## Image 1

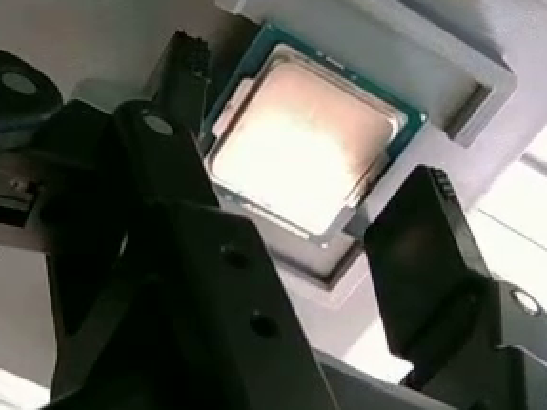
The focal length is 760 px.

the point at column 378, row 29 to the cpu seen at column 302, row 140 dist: 1in.
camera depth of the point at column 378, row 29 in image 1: 6in.
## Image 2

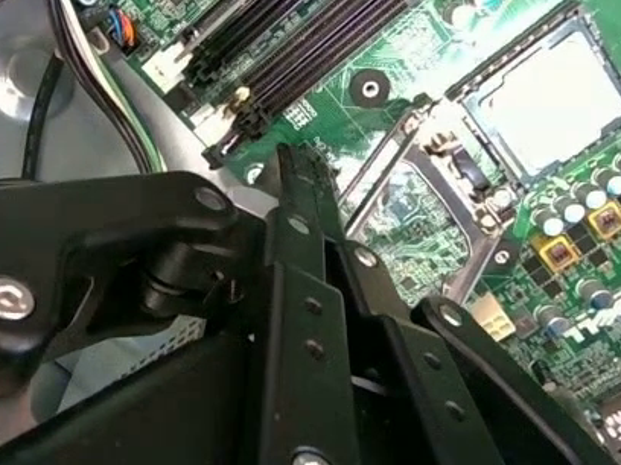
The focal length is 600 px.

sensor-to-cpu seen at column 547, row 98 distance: 7in.
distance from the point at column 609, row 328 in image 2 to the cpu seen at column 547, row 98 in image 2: 4in.
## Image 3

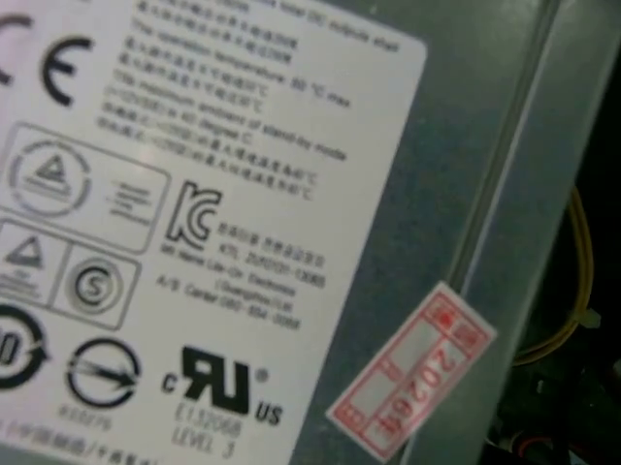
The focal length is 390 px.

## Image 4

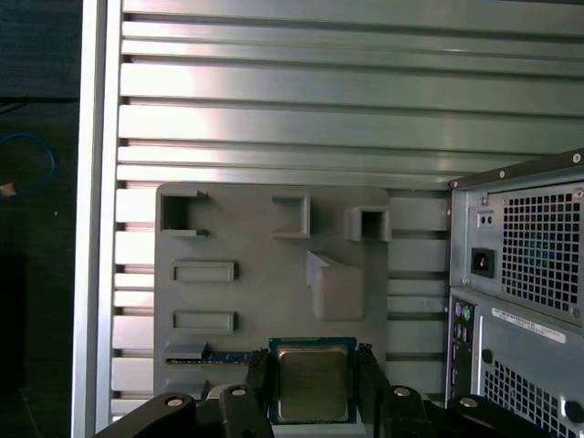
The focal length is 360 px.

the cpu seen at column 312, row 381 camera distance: 6in.
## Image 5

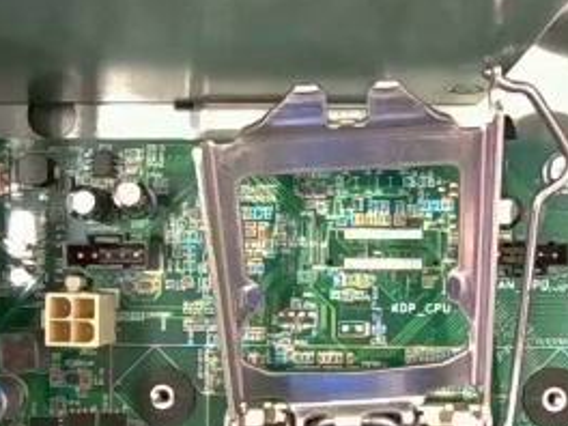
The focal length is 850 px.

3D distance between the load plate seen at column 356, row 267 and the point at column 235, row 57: 2in.
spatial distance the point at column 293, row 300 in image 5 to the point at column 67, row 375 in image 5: 2in.
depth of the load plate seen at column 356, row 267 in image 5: 6in.
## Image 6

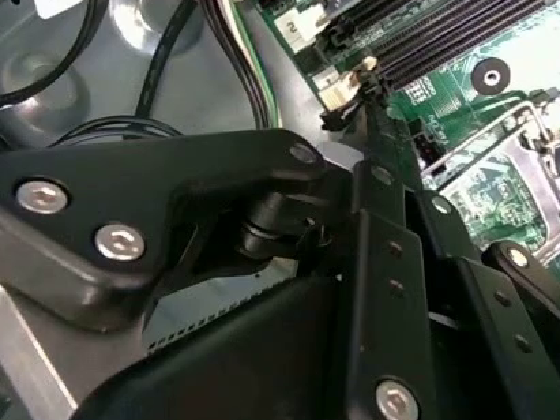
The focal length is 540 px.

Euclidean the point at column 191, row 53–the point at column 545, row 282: 5in.
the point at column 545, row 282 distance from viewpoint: 4in.
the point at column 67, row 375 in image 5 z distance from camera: 6in.
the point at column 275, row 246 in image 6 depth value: 5in.
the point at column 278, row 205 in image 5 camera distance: 7in.
